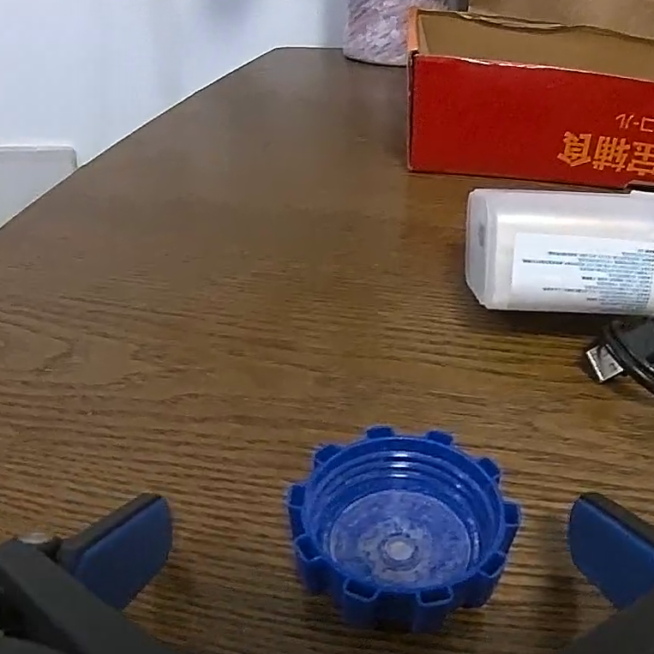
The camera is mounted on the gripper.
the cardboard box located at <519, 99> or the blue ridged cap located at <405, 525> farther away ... the cardboard box
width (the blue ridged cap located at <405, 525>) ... 51 millimeters
